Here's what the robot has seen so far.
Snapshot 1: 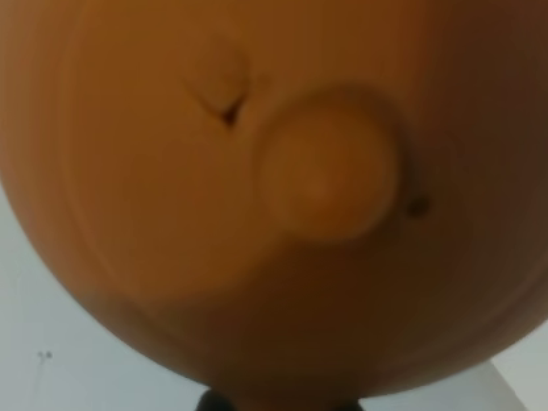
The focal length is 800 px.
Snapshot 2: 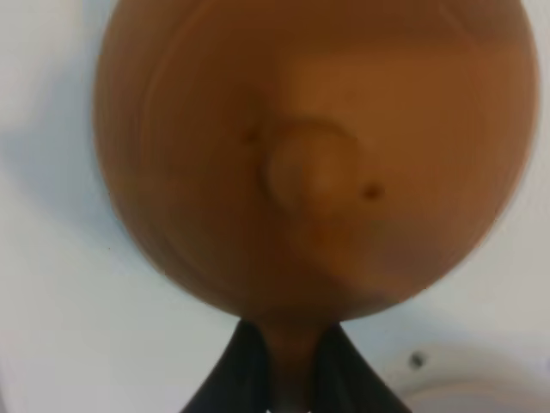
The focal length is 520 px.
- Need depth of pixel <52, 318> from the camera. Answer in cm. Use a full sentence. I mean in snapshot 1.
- From the lens, pixel <52, 318> is about 23.5 centimeters away.
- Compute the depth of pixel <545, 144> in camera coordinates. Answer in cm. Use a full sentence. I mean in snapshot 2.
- Pixel <545, 144> appears at a camera distance of 21.8 centimeters.
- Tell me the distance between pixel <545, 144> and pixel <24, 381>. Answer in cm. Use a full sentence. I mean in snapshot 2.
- Pixel <24, 381> lies at a distance from pixel <545, 144> of about 33.0 centimeters.
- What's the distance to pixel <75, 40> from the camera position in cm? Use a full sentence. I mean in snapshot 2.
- Pixel <75, 40> is at a depth of 24.3 centimeters.
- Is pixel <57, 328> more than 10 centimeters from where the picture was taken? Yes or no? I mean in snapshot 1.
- yes
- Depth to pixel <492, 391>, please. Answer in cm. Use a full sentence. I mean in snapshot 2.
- Pixel <492, 391> lies at roughly 27.0 centimeters from the camera.
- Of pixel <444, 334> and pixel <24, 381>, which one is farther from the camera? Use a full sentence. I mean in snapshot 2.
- Depth comparison of pixel <24, 381> and pixel <444, 334>: the farther is pixel <24, 381>.
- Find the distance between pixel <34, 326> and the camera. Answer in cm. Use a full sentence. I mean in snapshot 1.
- Pixel <34, 326> lies at roughly 23.6 centimeters from the camera.
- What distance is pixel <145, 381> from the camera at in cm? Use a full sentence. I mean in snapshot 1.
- Pixel <145, 381> lies at roughly 24.1 centimeters from the camera.
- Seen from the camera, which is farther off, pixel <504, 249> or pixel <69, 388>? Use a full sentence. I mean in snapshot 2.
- Of pixel <504, 249> and pixel <69, 388>, the more distant from the viewpoint is pixel <69, 388>.
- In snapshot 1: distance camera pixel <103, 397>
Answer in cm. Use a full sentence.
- Pixel <103, 397> has a depth from the camera of 24.3 centimeters.
